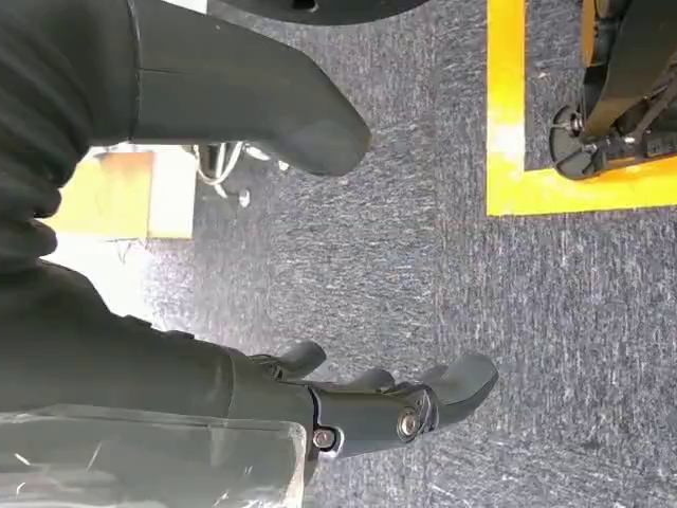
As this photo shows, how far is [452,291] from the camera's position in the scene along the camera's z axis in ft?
2.362

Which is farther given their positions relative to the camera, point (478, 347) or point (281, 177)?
point (281, 177)

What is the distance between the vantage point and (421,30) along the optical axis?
30.78 inches

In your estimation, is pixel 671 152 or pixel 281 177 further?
pixel 281 177

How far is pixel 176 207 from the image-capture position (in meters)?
1.537

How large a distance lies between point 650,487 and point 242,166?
109.4cm

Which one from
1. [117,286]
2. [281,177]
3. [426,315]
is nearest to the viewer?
[426,315]

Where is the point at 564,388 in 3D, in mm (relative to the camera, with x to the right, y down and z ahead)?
(295, 177, 574)

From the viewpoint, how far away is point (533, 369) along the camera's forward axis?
2.000ft

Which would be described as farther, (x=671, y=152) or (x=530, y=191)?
(x=530, y=191)

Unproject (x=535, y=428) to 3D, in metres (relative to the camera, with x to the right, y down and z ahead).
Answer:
(0.270, 0.239, 0.604)

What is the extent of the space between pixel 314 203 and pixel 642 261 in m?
0.656

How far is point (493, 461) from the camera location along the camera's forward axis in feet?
2.143

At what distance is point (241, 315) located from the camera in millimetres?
1255

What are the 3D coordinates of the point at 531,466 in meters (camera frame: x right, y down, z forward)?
(0.267, 0.293, 0.608)

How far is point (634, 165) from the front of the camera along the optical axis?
19.87 inches

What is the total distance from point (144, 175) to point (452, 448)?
131.4cm

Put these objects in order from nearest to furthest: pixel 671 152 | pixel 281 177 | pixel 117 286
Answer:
pixel 671 152 < pixel 281 177 < pixel 117 286

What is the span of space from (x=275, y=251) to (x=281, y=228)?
6.0cm

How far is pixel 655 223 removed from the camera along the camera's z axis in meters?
0.497

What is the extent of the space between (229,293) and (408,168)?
717mm

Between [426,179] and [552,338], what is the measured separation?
1.073 ft

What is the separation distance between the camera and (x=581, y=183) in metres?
0.565
